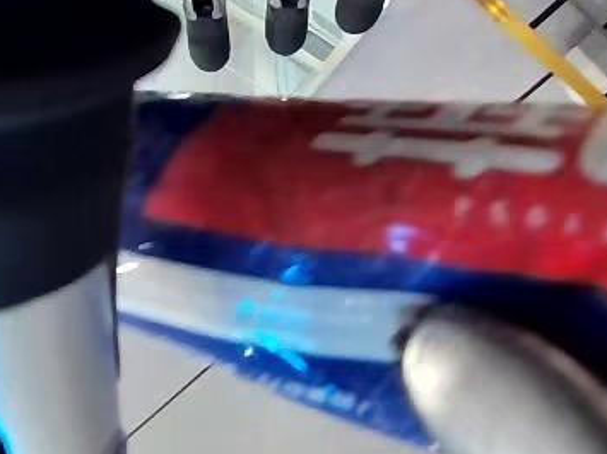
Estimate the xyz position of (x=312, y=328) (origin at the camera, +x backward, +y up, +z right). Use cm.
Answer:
(-8.8, -1.7, 0.1)

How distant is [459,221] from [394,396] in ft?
0.10

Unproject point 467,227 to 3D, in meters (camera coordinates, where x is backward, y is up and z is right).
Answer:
(-0.080, 0.000, 0.023)

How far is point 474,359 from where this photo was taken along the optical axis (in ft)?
0.23

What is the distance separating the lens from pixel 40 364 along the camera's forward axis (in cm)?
6.4

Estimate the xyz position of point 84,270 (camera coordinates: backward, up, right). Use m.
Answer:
(-0.065, -0.006, -0.029)

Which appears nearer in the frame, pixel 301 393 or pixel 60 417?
pixel 60 417

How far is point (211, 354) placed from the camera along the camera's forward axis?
0.10 meters

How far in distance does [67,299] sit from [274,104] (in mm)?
57

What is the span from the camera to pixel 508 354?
0.228ft

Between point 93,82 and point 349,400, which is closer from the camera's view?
point 93,82

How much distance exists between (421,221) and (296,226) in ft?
0.07

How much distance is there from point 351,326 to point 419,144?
32mm

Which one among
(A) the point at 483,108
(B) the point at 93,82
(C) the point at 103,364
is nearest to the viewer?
(B) the point at 93,82

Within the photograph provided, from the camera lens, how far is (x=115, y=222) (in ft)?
0.22

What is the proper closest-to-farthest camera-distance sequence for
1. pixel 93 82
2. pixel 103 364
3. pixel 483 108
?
pixel 93 82, pixel 103 364, pixel 483 108

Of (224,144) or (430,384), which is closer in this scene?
(430,384)

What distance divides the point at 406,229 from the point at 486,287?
0.044ft

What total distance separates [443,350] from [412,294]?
1.2cm

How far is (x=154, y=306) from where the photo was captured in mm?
98

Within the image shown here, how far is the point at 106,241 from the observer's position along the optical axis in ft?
0.22

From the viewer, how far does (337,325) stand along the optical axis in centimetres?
8.7

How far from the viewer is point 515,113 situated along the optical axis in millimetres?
91
